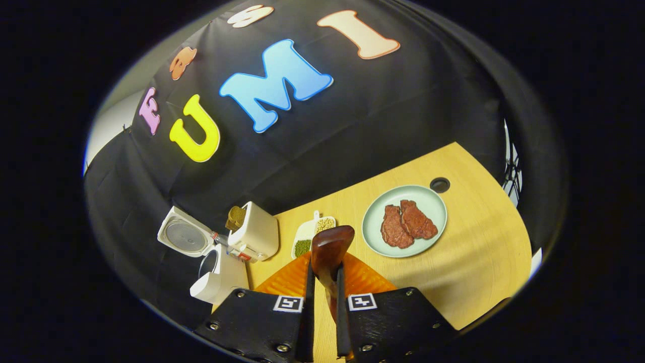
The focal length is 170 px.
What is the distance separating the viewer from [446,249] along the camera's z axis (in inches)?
9.61

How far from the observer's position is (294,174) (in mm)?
669

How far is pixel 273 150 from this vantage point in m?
0.610

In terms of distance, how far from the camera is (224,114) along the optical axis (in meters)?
0.502

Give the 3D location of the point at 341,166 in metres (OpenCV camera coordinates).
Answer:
(0.071, -0.082, 0.620)

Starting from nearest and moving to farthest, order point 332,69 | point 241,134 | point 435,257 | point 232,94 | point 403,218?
point 435,257, point 403,218, point 332,69, point 232,94, point 241,134

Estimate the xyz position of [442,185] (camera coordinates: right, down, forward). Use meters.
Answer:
(0.328, 0.003, 0.360)

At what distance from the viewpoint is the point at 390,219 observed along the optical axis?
375mm

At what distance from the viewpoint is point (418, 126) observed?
452 mm

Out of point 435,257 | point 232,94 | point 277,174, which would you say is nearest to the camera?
point 435,257

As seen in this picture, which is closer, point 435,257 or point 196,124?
point 435,257

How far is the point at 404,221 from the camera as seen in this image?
339mm

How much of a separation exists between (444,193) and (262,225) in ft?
1.996

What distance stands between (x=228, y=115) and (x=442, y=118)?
2.637 ft

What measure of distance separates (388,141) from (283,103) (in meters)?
0.403

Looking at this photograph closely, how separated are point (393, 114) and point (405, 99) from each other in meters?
0.078

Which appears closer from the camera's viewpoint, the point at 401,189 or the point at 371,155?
the point at 401,189

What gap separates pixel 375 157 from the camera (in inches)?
22.56

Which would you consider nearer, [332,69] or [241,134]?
[332,69]

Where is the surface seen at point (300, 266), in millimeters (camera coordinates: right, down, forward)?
(-17, 69, 106)

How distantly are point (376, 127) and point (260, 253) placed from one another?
2.108 feet

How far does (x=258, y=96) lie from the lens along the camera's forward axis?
0.474m

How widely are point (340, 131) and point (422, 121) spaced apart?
0.967 ft
